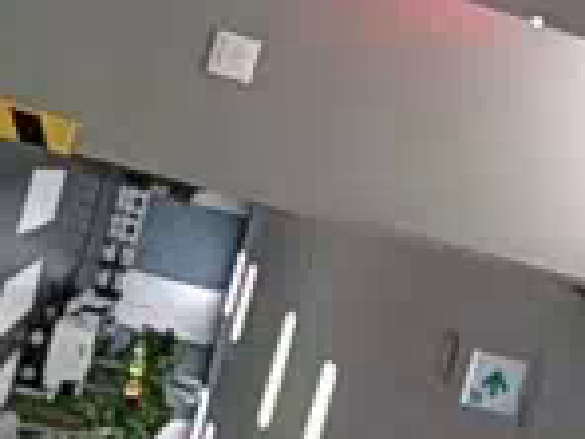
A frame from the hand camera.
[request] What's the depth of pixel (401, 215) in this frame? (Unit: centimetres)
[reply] around 237 cm
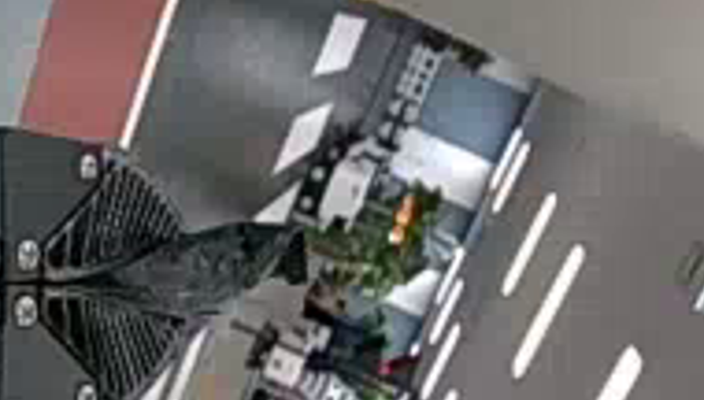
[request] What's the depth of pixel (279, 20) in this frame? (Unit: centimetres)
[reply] around 506 cm
